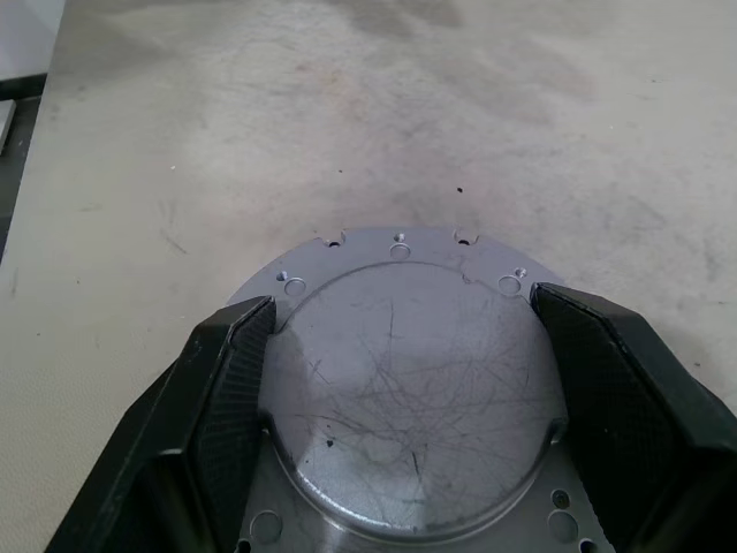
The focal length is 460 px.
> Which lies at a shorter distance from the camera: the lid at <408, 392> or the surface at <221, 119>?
The lid at <408, 392>
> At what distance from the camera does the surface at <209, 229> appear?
15.4 cm
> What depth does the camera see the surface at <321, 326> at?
9.8 cm
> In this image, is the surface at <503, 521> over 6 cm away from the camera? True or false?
True
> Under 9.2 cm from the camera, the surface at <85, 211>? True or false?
False
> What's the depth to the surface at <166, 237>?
15.2 cm
